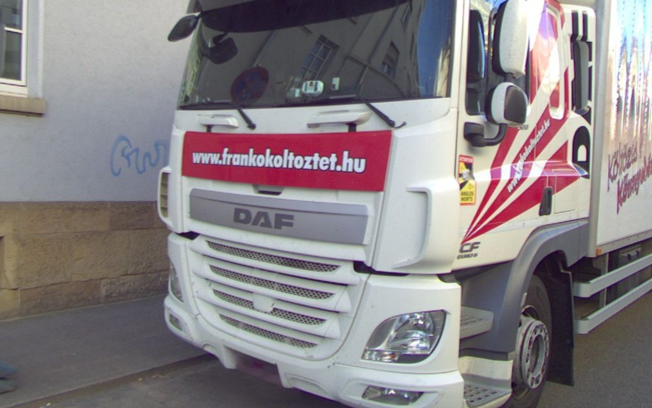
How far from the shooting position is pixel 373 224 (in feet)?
10.1

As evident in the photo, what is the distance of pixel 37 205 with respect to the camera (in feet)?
18.1

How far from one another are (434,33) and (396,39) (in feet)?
0.69

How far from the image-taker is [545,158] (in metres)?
3.90

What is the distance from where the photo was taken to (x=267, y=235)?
3.55 metres

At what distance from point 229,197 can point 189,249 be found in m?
0.55

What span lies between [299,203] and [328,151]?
0.35 metres

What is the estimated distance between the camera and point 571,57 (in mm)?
4370

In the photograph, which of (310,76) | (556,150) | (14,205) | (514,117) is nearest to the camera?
(514,117)

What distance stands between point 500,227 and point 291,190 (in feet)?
3.83

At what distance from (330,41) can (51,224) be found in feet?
12.5

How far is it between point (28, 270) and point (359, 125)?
13.3ft

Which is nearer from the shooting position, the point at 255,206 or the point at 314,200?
the point at 314,200

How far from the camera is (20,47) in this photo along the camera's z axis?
5483 mm

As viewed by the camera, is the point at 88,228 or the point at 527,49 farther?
the point at 88,228

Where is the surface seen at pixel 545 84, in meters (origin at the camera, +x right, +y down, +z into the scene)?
(1.42, -0.75, 3.91)

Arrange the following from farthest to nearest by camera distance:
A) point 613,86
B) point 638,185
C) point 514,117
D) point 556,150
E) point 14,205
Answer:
point 638,185 → point 14,205 → point 613,86 → point 556,150 → point 514,117

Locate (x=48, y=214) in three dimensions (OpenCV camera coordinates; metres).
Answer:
(-2.81, 0.11, 5.62)

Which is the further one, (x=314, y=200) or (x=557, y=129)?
(x=557, y=129)

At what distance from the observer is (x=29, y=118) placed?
545 cm

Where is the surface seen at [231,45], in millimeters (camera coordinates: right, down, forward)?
(-683, -1090, 4062)

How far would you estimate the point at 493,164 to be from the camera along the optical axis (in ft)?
10.8

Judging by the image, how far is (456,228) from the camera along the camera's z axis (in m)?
2.97
